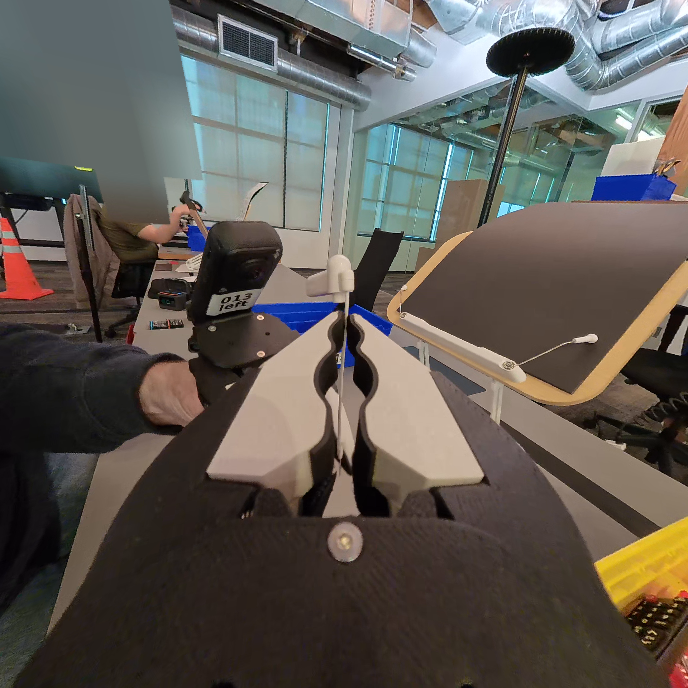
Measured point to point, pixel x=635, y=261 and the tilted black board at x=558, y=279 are 77 millimetres apart.
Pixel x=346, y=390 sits 588 millimetres from the camera.
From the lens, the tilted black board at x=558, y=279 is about 389 millimetres away.
